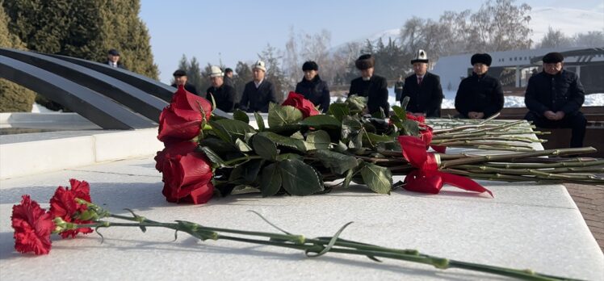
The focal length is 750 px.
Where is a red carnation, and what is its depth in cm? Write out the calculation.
Pixel: (31, 227)
Edges: (24, 195), (37, 253)
Size in the image = √((37 − 24)² + (253 − 195)²) = 59 px
Physical size ≈ 5.9 cm
Distance = focal length × physical size ÷ size in the image = 750 × 5.9 ÷ 59 = 75.0 cm
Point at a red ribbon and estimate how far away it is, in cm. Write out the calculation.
Pixel: (430, 170)
Edges: (398, 141), (492, 196)
Size in the image = √((492 − 398)² + (196 − 141)²) = 109 px
Physical size ≈ 13.0 cm
Distance = focal length × physical size ÷ size in the image = 750 × 13.0 ÷ 109 = 89.4 cm
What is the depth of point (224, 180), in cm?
88.4
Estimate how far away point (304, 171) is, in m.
0.857
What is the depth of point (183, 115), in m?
0.853
